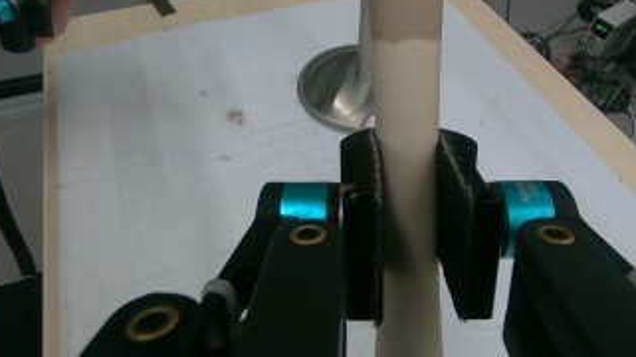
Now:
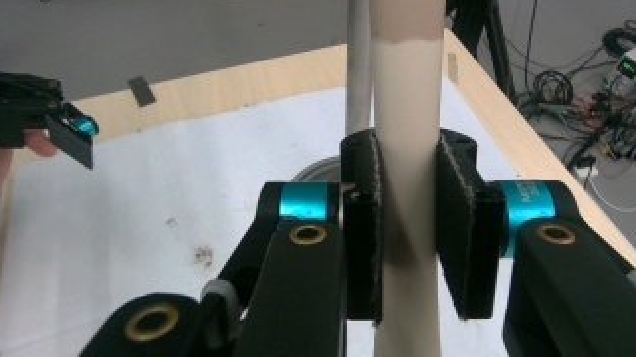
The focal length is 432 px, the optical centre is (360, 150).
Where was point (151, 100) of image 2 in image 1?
[172, 11]
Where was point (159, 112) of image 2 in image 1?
[181, 18]
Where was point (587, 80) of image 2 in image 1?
[563, 43]
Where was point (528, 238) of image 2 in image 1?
on the gripper
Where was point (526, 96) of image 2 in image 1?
hidden
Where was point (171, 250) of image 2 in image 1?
[207, 112]
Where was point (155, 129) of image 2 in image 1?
[181, 28]
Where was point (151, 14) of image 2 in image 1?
out of view
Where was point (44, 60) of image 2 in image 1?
hidden
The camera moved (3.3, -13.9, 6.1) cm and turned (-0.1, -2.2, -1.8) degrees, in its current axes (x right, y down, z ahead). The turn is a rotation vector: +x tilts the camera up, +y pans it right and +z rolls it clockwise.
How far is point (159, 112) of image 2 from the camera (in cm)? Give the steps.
Same point in image 1: (181, 18)
Lens distortion: small
Without the rotation = (181, 18) rotated by (0.1, 2.2, 1.8) degrees = (204, 14)
Disparity in y = 14 - 112 = -98 px
Pixels from centre = 14 - 150 = -136 px
Depth = (focal length × move down - pixels from centre × move ahead) / disparity = (432 × (-13.9) - (-136) × 6.1) / (-98) = (-6004.8 - (-829.6)) / (-98) = -5175.2 / (-98) = 52.8 cm
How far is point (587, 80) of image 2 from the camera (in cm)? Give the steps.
Same point in image 1: (563, 43)
Lens distortion: small
Without the rotation = (563, 43) rotated by (0.1, 2.2, 1.8) degrees = (587, 47)
Disparity in y = 47 - 80 = -33 px
Pixels from centre = 47 - 150 = -103 px
Depth = (focal length × move down - pixels from centre × move ahead) / disparity = (432 × (-13.9) - (-103) × 6.1) / (-33) = (-6004.8 - (-628.3)) / (-33) = -5376.5 / (-33) = 162.9 cm
